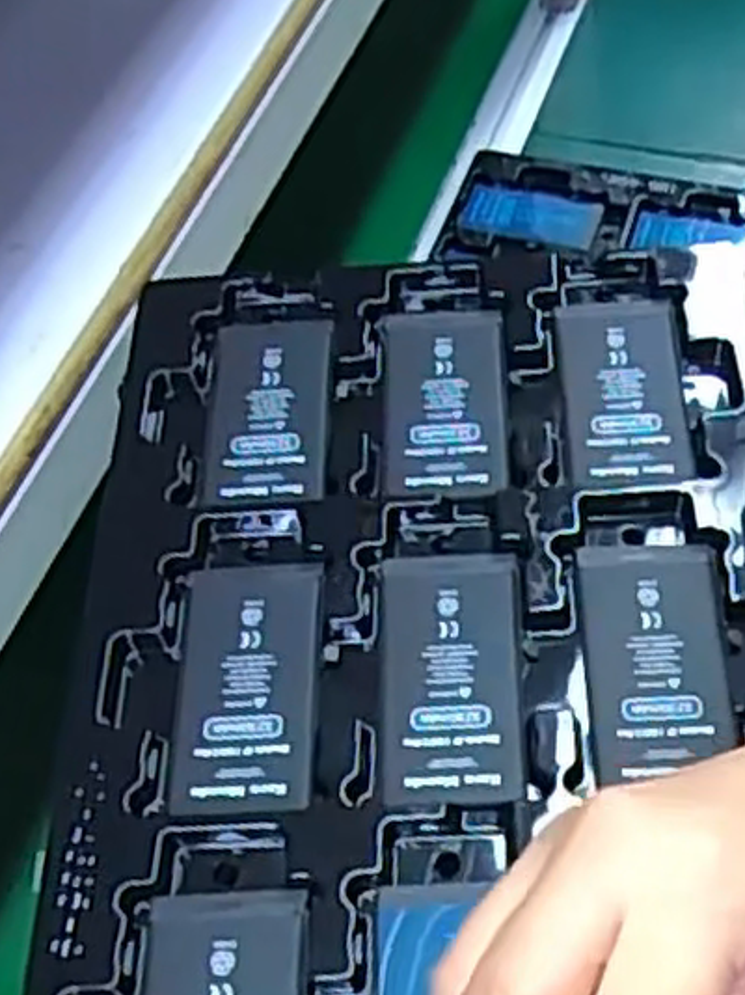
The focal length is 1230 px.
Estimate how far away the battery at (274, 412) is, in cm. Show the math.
Opposite edges: (273, 321), (262, 505)
Actual size ≈ 6.6 cm
Apparent size = √((273 − 262)² + (505 − 321)²) = 184 px
Depth = focal length × actual size ÷ apparent size = 1230 × 6.6 ÷ 184 = 44.1 cm
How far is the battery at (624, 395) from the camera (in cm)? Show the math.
Opposite edges: (624, 300), (624, 488)
Actual size ≈ 6.6 cm
Apparent size = 488 − 300 = 188 px
Depth = focal length × actual size ÷ apparent size = 1230 × 6.6 ÷ 188 = 43.2 cm
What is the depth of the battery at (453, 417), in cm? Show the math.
Opposite edges: (445, 312), (445, 497)
Actual size ≈ 6.6 cm
Apparent size = 497 − 312 = 185 px
Depth = focal length × actual size ÷ apparent size = 1230 × 6.6 ÷ 185 = 43.9 cm
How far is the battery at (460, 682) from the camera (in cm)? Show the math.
Opposite edges: (445, 556), (453, 806)
Actual size ≈ 7.6 cm
Apparent size = √((453 − 445)² + (806 − 556)²) = 250 px
Depth = focal length × actual size ÷ apparent size = 1230 × 7.6 ÷ 250 = 37.4 cm
